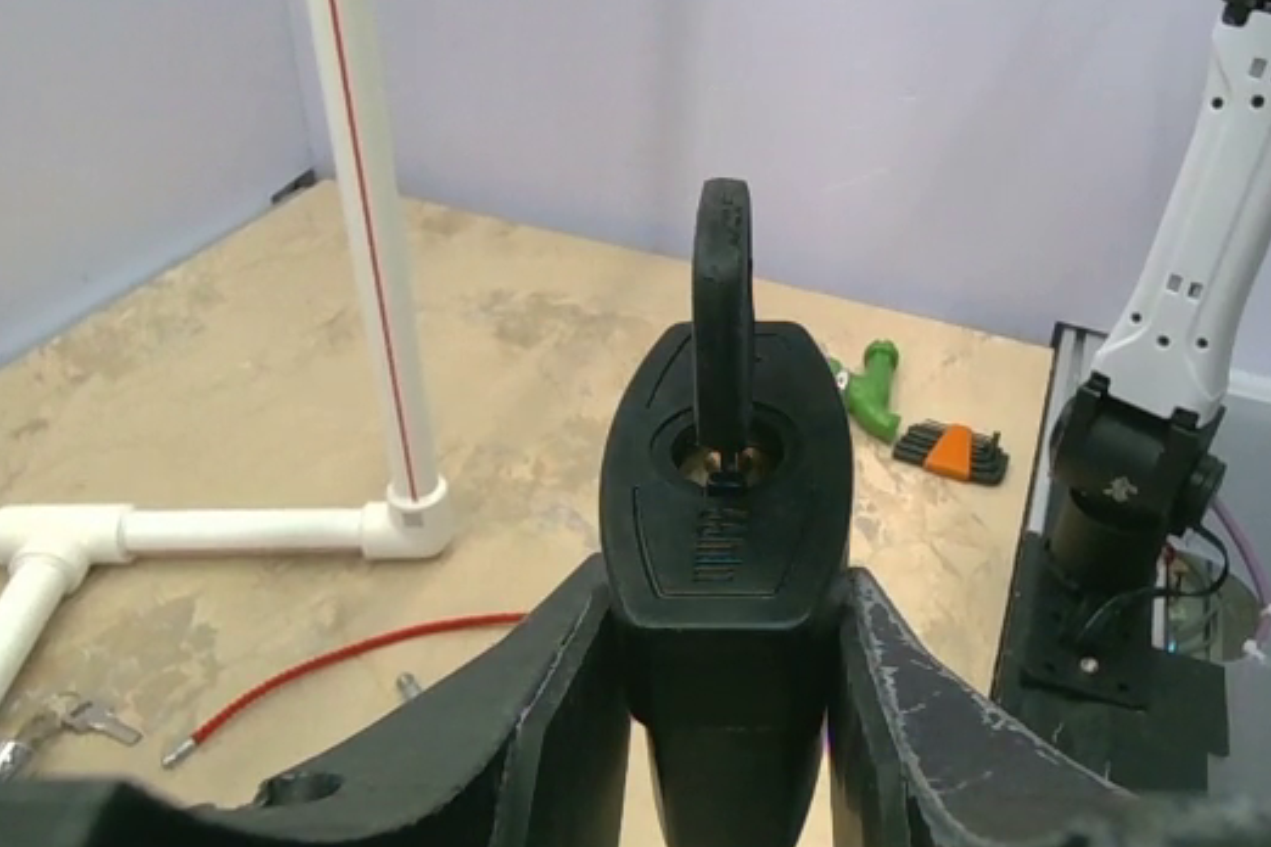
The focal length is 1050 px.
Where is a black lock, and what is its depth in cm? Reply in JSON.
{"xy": [724, 468], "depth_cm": 12.2}
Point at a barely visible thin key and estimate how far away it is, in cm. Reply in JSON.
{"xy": [86, 716], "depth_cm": 50.9}
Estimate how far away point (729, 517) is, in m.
0.118
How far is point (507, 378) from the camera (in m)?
0.770
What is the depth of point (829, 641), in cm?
11.4
